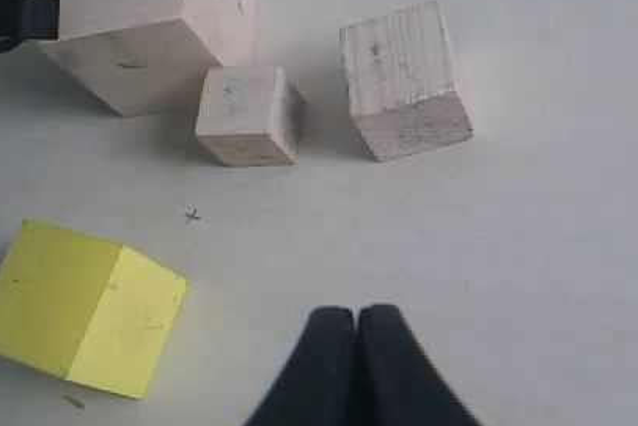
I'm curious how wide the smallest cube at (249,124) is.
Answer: 0.054 meters.
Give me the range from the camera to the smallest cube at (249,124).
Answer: 0.373 meters.
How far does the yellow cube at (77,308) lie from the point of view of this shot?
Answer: 0.334 meters.
